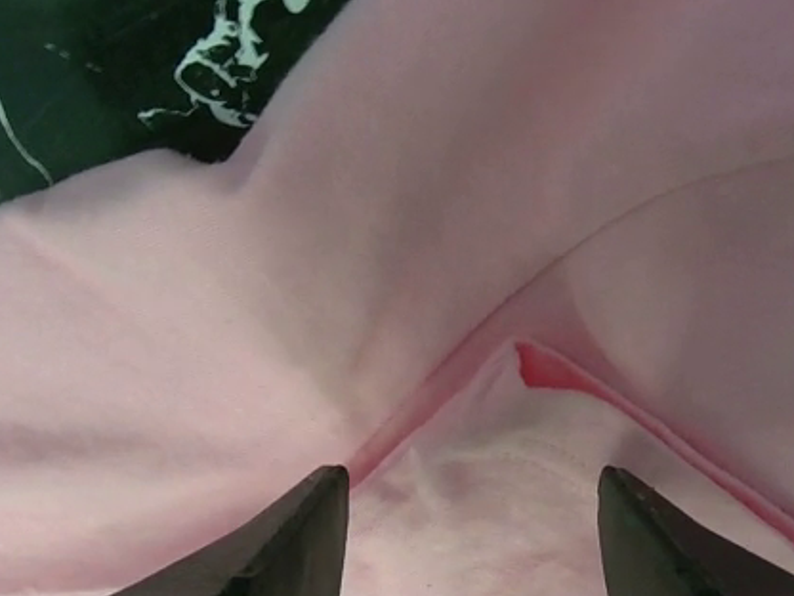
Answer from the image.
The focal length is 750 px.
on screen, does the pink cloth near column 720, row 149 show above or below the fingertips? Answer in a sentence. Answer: The pink cloth near column 720, row 149 appears above the fingertips in the 2D image.
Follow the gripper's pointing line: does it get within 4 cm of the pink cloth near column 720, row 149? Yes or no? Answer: No.
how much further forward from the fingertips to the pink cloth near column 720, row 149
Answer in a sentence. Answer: The gripper's remaining advance to be level with the pink cloth near column 720, row 149 is 0.020 m.
